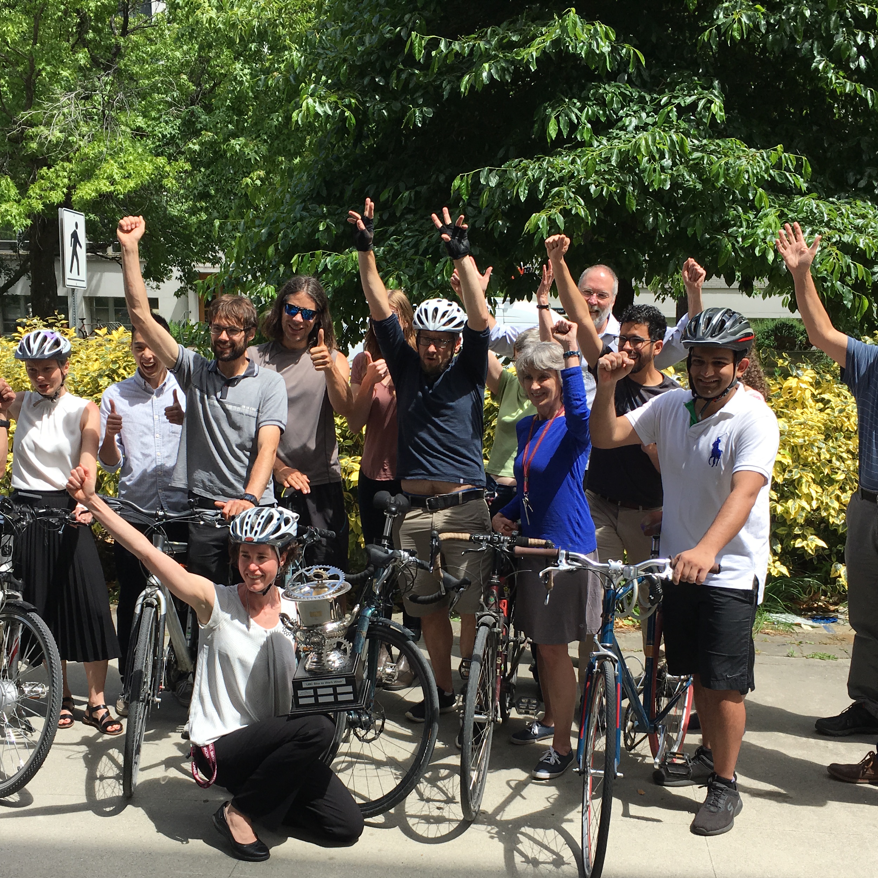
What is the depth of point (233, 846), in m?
3.848
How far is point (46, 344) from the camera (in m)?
4.698
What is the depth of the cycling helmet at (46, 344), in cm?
477.3
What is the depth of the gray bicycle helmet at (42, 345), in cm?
477.3
